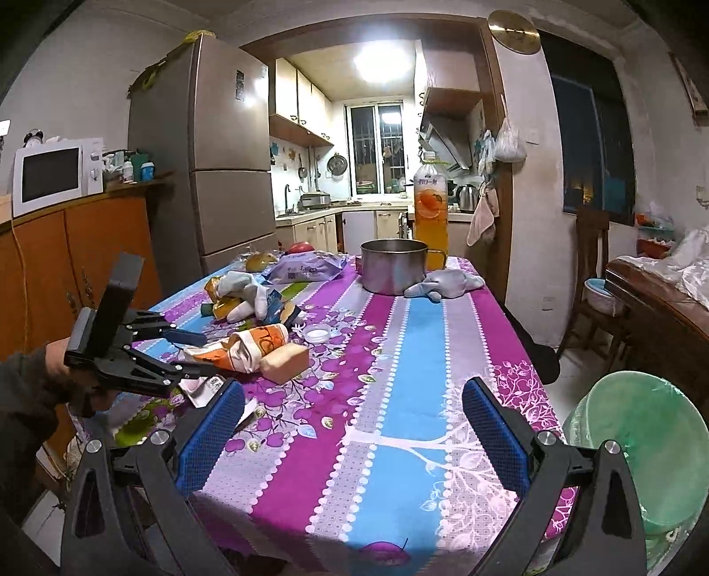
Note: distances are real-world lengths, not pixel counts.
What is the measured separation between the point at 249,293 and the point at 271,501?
1.169ft

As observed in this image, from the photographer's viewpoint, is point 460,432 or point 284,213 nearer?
point 460,432

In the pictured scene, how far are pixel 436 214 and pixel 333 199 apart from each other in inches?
125.16

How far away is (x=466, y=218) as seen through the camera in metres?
1.558

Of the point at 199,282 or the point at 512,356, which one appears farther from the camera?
the point at 199,282

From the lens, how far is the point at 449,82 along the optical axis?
125.2cm

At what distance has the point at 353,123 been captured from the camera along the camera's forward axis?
3.160 meters

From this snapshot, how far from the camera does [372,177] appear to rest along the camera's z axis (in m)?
3.455

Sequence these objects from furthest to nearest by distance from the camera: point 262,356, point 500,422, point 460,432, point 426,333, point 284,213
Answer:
point 284,213
point 426,333
point 262,356
point 460,432
point 500,422

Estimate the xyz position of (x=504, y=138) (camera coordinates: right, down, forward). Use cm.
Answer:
(78.6, -85.6, 107.0)

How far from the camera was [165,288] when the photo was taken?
3.498 feet

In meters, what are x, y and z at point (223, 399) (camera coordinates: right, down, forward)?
(-0.051, 0.038, 0.094)

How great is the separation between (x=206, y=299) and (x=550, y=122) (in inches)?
72.45

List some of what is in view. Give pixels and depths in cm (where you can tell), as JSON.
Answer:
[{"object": "green lined trash bin", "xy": [638, 451]}, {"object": "purple packet", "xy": [306, 268], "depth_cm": 61.6}, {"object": "orange drink bottle", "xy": [431, 208], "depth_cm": 60.4}, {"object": "wooden cabinet", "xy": [75, 265]}, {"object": "small white lid", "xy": [317, 332], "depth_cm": 40.0}, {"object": "steel pot", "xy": [392, 265], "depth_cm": 50.3}]

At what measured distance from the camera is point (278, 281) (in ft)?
2.072

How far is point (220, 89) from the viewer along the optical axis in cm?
80.3

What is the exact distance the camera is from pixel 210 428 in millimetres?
78

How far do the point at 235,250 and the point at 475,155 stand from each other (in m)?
1.908
